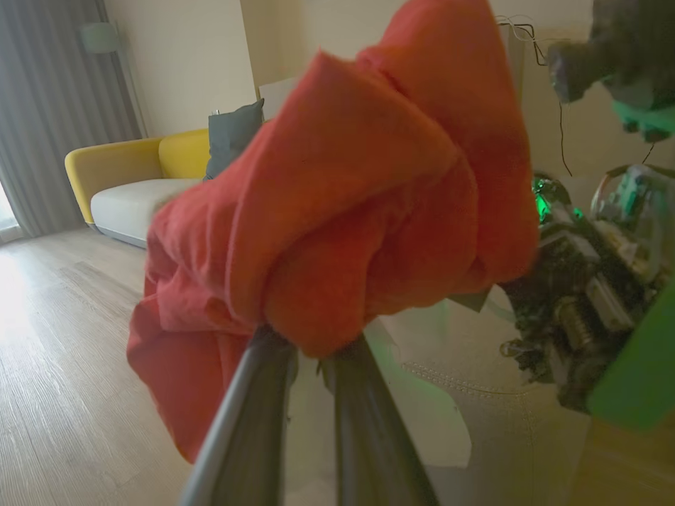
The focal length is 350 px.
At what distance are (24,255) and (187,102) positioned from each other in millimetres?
1653

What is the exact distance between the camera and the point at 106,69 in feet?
9.99

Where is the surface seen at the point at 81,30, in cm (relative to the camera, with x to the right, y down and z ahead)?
(-222.8, -193.8, 278.7)

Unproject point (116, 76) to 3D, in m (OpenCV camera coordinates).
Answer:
(-2.097, -1.682, 3.119)

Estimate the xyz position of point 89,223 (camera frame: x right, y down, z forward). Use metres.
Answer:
(-1.867, -0.223, 2.507)

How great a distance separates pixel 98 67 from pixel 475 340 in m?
3.92

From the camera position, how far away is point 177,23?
248.6cm

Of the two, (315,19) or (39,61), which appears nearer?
(315,19)

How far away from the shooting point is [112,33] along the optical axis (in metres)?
2.91

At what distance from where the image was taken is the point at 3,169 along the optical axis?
258.9cm

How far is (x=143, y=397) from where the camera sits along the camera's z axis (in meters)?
0.90

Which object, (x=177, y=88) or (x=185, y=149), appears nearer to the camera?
(x=185, y=149)

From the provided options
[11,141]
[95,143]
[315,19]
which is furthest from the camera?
[95,143]

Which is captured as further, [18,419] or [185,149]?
[185,149]

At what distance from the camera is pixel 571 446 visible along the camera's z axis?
16.24 inches

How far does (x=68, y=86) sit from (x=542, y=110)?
3.61m

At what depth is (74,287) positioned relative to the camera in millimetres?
1643

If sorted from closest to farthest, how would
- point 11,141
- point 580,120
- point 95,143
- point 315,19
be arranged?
1. point 580,120
2. point 315,19
3. point 11,141
4. point 95,143

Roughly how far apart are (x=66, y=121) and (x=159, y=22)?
1227 mm

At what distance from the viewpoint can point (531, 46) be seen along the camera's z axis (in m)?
1.48

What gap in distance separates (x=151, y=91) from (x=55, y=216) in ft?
4.60

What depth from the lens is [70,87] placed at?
2.85 metres

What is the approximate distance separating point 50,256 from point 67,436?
190.7cm
